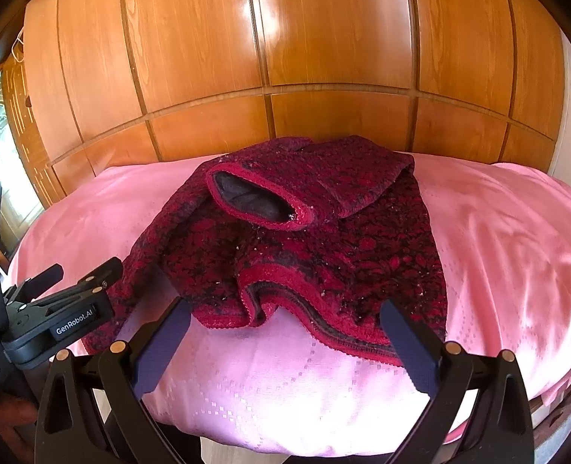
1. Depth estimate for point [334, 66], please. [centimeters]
Approx. 46.2 centimeters.
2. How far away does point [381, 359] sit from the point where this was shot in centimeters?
Approx. 15.4 centimeters.
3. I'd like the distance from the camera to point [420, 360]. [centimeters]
Approx. 6.5 centimeters.
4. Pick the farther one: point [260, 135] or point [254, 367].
Point [260, 135].
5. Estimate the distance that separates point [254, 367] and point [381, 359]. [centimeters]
Approx. 10.8 centimeters.
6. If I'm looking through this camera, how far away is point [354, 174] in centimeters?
Approx. 33.4 centimeters.
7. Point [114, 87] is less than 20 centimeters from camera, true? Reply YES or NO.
NO.
